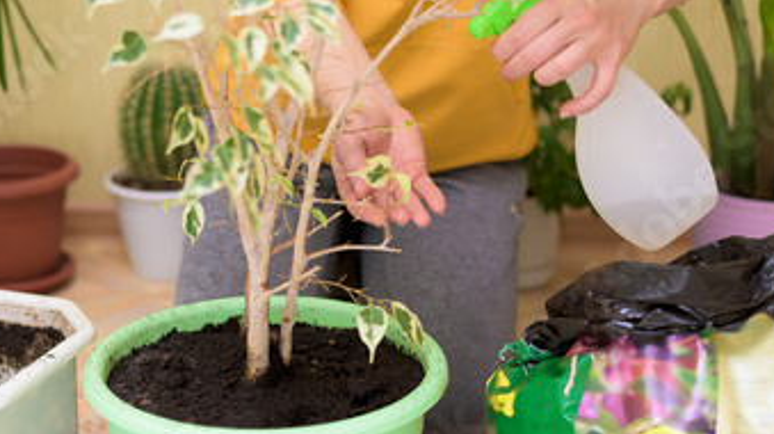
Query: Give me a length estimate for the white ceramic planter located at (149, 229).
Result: Around 14 centimetres long.
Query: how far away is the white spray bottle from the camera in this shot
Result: 167 centimetres, roughly.
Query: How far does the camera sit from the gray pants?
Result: The depth is 181 centimetres.
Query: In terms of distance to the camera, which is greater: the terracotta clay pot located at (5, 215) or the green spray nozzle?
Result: The terracotta clay pot is more distant.
